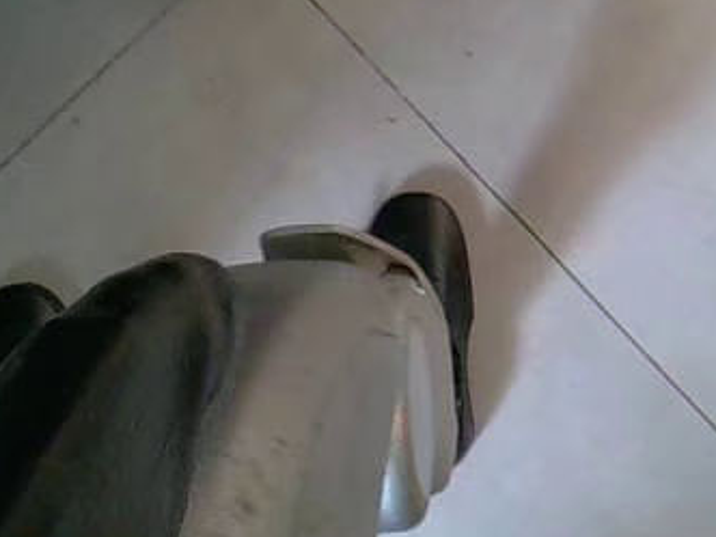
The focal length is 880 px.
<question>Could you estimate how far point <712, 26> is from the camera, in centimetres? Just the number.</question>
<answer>59.1</answer>
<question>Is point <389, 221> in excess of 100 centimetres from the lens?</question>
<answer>no</answer>
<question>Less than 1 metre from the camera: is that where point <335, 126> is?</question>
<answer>yes</answer>
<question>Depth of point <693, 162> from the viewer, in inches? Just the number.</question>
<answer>23.7</answer>
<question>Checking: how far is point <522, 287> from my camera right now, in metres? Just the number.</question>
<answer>0.622</answer>
